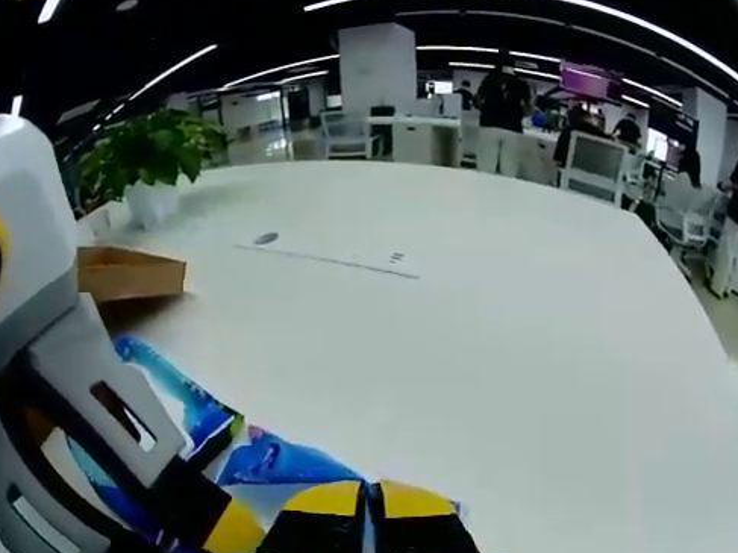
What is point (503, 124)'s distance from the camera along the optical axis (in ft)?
7.15

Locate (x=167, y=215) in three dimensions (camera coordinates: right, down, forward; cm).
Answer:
(-51.0, -17.6, 69.8)

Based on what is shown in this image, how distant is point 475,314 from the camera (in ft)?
0.99

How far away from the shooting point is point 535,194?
0.68 m

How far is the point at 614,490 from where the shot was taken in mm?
131

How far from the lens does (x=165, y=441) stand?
72mm

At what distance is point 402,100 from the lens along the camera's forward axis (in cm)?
476.3

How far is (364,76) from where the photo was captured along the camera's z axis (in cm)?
465.9

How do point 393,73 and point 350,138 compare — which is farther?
point 393,73

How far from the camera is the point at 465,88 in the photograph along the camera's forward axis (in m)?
5.09

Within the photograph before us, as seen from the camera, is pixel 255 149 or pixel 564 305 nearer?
pixel 564 305

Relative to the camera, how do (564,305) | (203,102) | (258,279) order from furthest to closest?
(203,102) → (258,279) → (564,305)

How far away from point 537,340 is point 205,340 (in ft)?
1.06

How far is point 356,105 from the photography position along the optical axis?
16.001 ft

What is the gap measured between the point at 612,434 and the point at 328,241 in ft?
1.36

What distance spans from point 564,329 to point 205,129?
84.1 cm

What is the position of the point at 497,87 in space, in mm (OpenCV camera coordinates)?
(974, -1519, 2043)

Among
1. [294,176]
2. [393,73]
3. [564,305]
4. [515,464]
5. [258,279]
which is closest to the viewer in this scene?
[515,464]

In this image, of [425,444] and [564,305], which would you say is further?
[564,305]

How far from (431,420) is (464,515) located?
0.239ft

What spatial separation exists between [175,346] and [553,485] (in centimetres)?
35.5

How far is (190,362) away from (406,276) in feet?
0.82

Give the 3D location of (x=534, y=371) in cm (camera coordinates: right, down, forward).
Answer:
(13.7, 7.4, 23.2)
